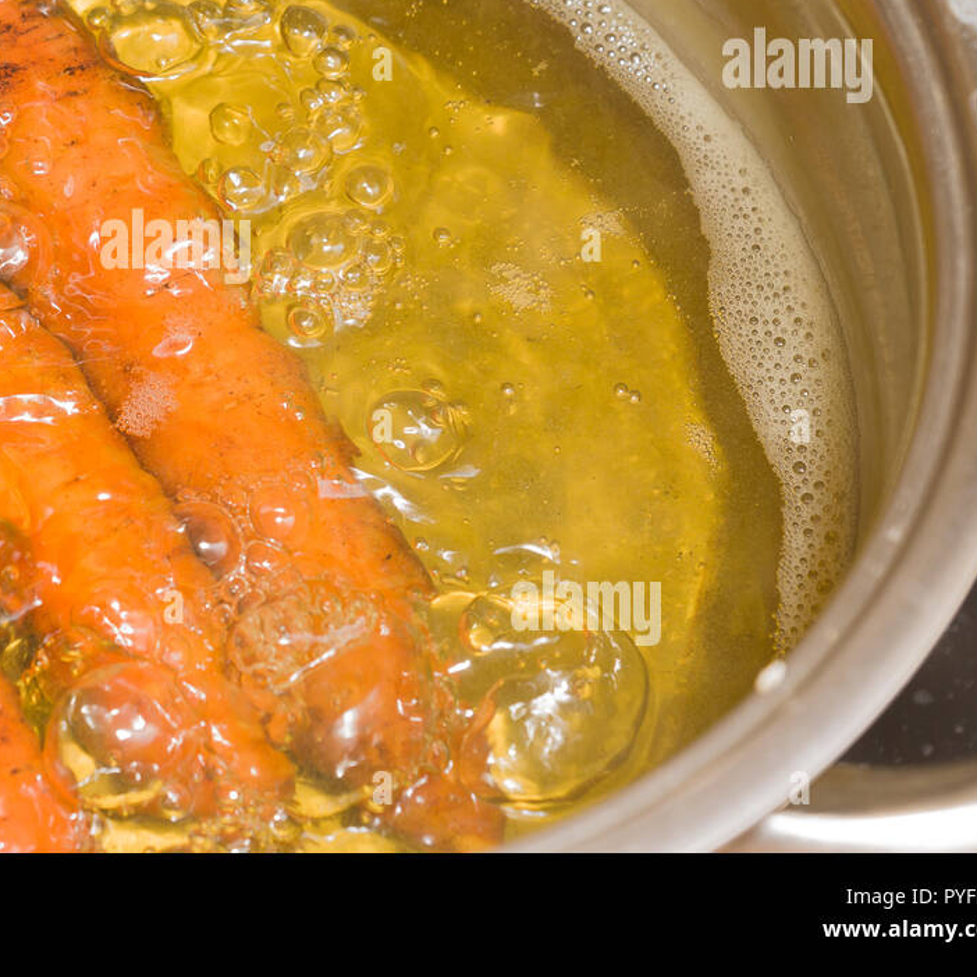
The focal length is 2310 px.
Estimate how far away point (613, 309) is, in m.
0.336
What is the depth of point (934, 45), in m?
0.296
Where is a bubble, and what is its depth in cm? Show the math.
Position in the image: (550, 692)
Edges: (523, 581), (575, 796)
Size in pixels = √((575 - 523)² + (796 - 581)²) = 221 px
Physical size ≈ 3.0 cm
Depth = focal length × physical size / size in pixels = 2310 × 3.0 / 221 = 31.4 cm
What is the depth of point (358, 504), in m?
0.318
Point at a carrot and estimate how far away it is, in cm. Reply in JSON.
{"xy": [203, 394], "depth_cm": 32.7}
